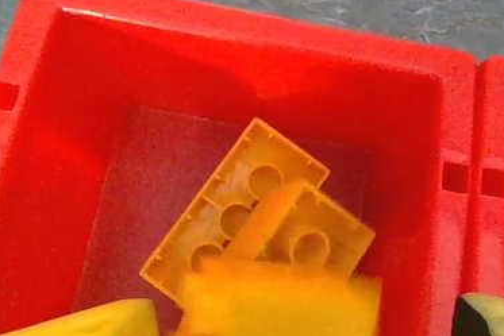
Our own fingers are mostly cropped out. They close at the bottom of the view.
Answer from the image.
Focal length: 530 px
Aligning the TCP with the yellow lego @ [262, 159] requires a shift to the left.
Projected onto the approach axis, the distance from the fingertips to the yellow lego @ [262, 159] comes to 78 mm.
